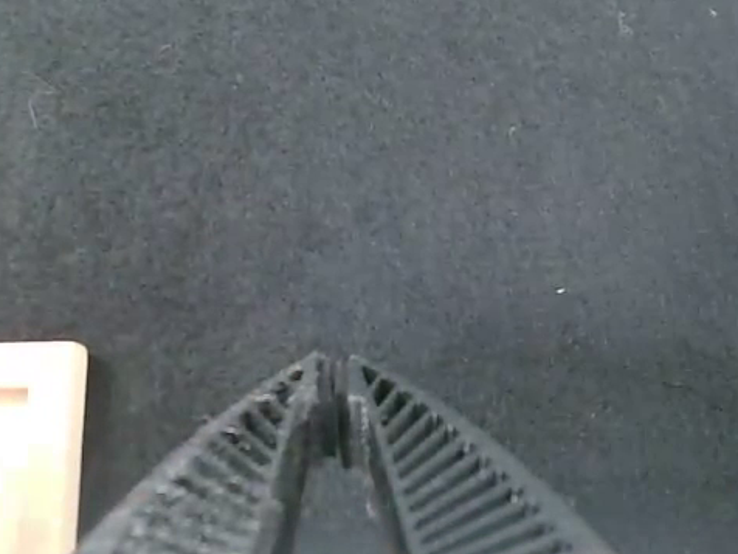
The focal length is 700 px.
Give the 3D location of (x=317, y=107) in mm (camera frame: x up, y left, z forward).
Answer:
(46, 14, 193)

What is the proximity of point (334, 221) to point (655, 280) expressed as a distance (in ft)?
0.277

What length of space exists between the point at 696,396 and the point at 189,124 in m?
0.148

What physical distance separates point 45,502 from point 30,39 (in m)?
0.124

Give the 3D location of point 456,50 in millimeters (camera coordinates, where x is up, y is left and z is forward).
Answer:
(64, -25, 199)

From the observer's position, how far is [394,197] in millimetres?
186

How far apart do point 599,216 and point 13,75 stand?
16.3 centimetres

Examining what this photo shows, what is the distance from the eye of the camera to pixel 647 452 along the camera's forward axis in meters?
0.168

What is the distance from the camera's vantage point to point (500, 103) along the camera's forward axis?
194mm

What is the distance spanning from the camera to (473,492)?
9.7 cm

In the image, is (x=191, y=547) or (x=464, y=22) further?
(x=464, y=22)

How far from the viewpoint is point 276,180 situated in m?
0.187

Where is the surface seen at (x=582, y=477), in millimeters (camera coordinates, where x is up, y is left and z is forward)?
(-48, -51, 166)

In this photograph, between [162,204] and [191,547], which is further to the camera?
[162,204]

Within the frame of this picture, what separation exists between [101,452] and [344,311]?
6.6cm

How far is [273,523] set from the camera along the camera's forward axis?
0.091 metres

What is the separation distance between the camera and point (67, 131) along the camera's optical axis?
0.626ft

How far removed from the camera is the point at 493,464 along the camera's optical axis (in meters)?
0.100

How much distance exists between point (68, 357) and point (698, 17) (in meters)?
0.194

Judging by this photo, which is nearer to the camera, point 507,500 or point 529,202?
point 507,500

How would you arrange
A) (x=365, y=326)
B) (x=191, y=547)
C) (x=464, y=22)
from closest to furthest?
(x=191, y=547), (x=365, y=326), (x=464, y=22)

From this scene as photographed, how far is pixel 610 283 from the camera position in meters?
0.180

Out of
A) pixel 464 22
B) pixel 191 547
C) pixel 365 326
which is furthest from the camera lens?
pixel 464 22
